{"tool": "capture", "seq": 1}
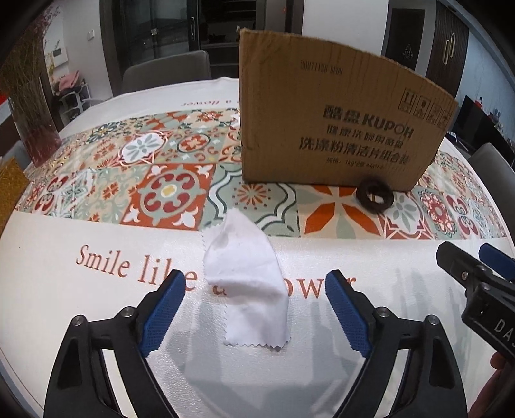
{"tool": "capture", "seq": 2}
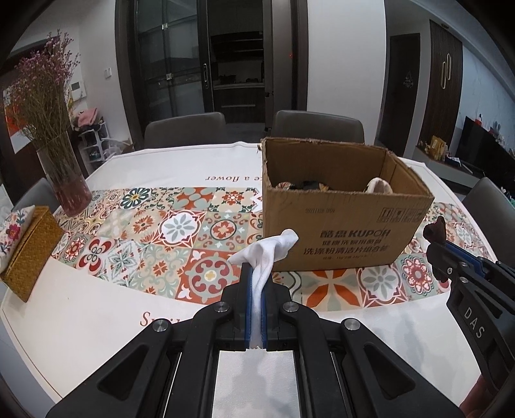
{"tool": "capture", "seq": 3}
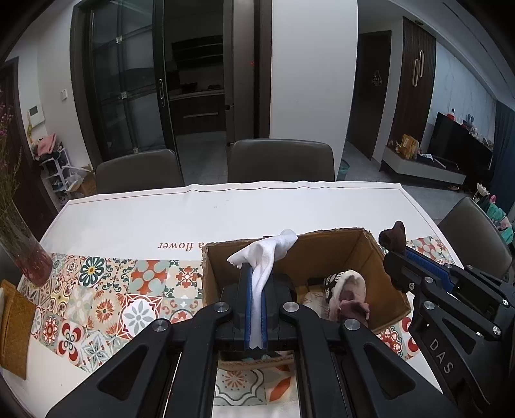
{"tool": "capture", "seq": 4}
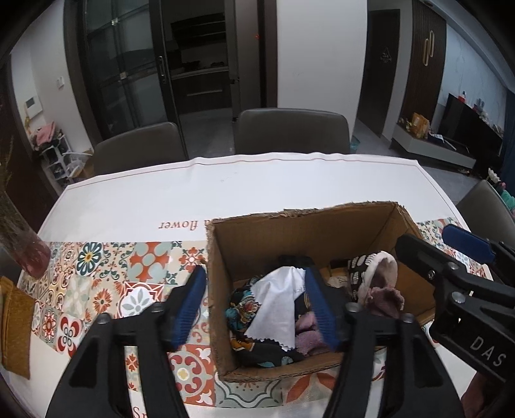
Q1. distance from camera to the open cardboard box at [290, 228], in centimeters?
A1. ~21.4 cm

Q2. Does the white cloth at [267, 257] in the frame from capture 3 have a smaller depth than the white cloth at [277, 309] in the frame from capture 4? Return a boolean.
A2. true

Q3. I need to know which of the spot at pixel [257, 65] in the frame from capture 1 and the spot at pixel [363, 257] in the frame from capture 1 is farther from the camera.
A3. the spot at pixel [363, 257] in the frame from capture 1

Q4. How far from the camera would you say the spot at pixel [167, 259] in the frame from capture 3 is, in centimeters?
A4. ~40.9 cm

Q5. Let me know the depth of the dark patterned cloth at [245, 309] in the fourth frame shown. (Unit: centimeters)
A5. ~17.5 cm

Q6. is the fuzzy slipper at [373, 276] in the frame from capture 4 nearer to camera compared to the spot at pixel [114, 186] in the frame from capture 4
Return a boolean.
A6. true

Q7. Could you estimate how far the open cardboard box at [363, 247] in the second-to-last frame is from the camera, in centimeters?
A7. ~26.9 cm

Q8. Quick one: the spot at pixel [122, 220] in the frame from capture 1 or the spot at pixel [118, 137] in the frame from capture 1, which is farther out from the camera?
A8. the spot at pixel [118, 137] in the frame from capture 1

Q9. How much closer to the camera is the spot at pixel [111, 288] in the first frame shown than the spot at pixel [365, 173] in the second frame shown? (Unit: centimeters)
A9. 19.1 cm

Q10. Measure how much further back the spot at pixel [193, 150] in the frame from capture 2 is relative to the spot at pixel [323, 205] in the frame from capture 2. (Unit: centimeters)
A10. ~47.2 cm

